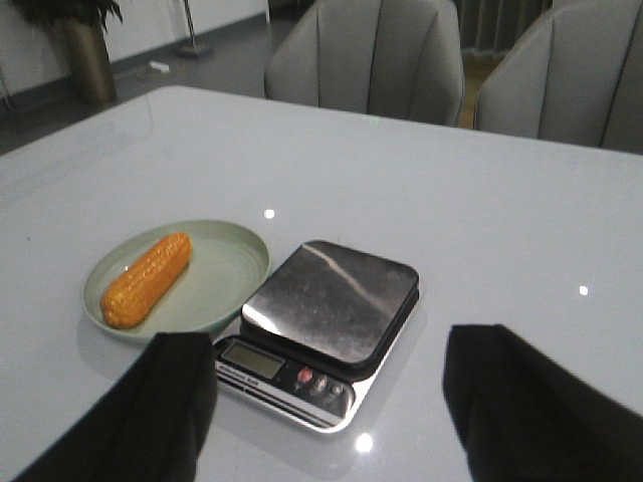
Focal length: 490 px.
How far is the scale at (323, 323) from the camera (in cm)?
46.7
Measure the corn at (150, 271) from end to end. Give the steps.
True span: about 12.9 cm
Opposite edges: (108, 324), (182, 233)
Apparent span = sqrt((182 - 108)^2 + (324 - 233)^2) = 117 px
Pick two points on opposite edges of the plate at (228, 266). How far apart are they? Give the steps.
True span: about 19.1 cm
Opposite edges: (84, 292), (268, 267)
Apparent span = sqrt((268 - 84)^2 + (292 - 267)^2) = 186 px
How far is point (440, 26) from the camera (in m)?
1.086
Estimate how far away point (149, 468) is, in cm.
7.2
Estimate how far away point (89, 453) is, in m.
0.074
